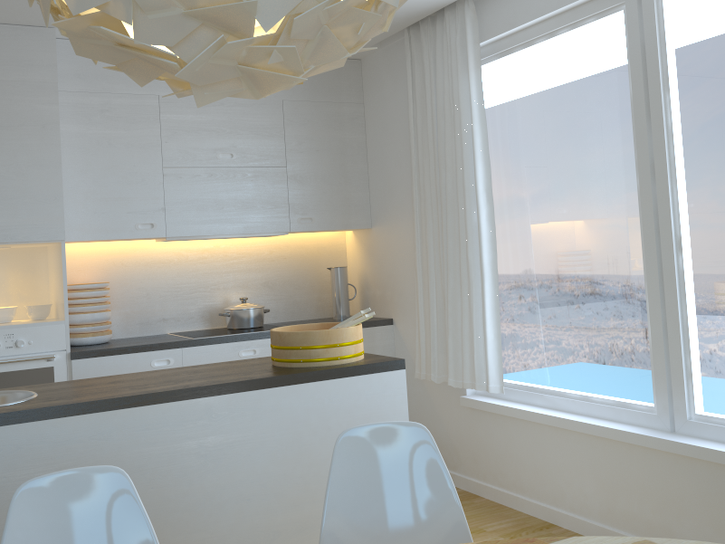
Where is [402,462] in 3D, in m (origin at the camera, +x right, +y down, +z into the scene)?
(0.11, 0.52, 2.22)

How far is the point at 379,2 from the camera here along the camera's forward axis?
1067 mm

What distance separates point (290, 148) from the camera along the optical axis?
5.12 meters

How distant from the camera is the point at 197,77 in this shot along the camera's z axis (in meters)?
1.01

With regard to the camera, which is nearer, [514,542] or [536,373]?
[514,542]

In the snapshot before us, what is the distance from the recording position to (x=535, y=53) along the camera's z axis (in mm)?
4014

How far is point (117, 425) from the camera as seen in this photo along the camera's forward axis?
2.63 metres

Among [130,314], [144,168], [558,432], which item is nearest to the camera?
[558,432]

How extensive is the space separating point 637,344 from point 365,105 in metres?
2.59

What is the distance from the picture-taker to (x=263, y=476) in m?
2.87

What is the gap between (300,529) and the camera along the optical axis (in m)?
2.94

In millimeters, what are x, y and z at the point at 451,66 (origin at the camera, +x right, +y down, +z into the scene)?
(487, -1129, 4353)

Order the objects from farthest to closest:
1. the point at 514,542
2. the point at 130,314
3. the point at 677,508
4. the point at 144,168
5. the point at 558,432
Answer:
the point at 130,314
the point at 144,168
the point at 558,432
the point at 677,508
the point at 514,542

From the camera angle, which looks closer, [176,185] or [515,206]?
[515,206]

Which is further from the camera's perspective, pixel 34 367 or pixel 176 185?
pixel 176 185

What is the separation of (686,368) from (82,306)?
3.20m

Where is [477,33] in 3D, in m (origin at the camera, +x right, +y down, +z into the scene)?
(0.61, -1.27, 4.23)

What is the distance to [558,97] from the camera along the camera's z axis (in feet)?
12.8

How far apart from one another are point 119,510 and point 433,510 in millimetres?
811

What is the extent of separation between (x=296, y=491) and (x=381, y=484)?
817mm

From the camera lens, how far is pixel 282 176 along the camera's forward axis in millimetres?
5090

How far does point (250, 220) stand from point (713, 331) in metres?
2.79

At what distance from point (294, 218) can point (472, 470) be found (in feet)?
6.15
